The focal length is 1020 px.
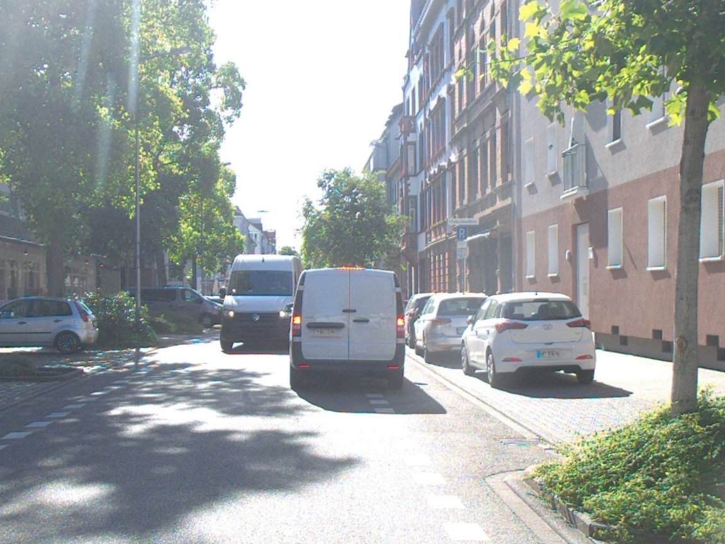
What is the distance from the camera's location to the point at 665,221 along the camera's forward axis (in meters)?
21.7

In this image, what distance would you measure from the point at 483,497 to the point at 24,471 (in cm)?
417

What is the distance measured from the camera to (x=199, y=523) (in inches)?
274

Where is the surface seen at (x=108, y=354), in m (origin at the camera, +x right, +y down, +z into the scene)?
(-6.75, 2.08, 26.98)

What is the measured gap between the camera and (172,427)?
39.5 ft

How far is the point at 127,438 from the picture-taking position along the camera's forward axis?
435 inches

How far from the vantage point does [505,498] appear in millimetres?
8031

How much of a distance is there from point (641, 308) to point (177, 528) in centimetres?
1722

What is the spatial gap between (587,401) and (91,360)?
13.9 m

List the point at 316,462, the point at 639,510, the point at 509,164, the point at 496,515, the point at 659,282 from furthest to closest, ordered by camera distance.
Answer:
1. the point at 509,164
2. the point at 659,282
3. the point at 316,462
4. the point at 496,515
5. the point at 639,510

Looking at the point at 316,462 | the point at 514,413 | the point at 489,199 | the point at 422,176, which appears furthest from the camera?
the point at 422,176

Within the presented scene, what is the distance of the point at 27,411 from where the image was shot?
1421 centimetres

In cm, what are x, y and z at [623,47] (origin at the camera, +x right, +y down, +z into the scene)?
(179, -147, 712)

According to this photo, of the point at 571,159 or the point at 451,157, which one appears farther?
the point at 451,157

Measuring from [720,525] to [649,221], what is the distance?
16.4 meters

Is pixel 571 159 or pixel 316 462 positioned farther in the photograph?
pixel 571 159

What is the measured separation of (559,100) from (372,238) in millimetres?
46702

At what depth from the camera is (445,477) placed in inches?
348

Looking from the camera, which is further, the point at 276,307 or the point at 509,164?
the point at 509,164

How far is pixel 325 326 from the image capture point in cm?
1608

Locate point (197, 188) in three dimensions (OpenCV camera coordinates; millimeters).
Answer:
(-8936, -4271, 55379)

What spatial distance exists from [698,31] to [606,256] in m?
18.9

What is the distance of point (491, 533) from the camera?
6768 millimetres
